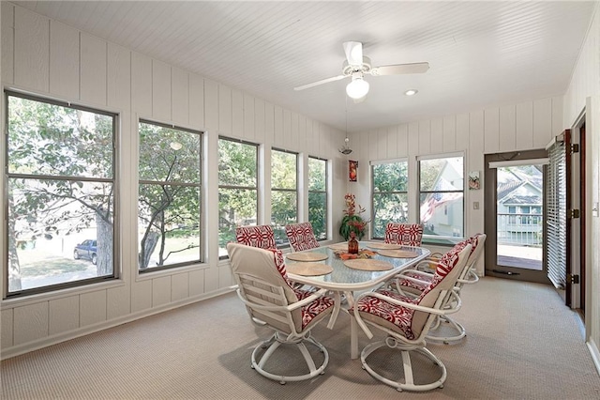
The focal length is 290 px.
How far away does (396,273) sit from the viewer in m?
2.26

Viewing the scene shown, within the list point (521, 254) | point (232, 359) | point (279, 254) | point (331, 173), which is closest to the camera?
point (279, 254)

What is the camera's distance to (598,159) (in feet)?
7.31

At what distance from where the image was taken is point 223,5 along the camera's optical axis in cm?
236

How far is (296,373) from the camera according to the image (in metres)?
2.11

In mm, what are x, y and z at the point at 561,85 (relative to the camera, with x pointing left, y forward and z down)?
(-3511, 3877, -1532)

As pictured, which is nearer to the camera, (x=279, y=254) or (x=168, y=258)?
(x=279, y=254)

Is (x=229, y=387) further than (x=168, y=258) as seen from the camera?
No

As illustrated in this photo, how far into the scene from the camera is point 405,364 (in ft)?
6.57

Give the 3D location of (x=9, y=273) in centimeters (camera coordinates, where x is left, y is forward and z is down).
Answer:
(245, 244, 62)

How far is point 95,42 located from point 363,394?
382 centimetres

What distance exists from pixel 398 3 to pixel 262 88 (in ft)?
7.33

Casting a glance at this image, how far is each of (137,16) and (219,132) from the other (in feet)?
5.36

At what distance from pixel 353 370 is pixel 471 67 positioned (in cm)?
344

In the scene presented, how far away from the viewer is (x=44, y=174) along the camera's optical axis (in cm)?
262

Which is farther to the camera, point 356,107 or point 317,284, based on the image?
point 356,107

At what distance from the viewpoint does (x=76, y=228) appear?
2832 millimetres

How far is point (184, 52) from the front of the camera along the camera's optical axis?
10.3 feet

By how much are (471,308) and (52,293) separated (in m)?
4.33

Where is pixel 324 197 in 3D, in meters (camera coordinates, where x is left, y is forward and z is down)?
(-0.52, 6.07, -0.05)

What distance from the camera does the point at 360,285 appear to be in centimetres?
191

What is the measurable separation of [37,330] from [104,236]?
0.94 m

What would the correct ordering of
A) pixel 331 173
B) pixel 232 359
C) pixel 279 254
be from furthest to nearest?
pixel 331 173 → pixel 232 359 → pixel 279 254
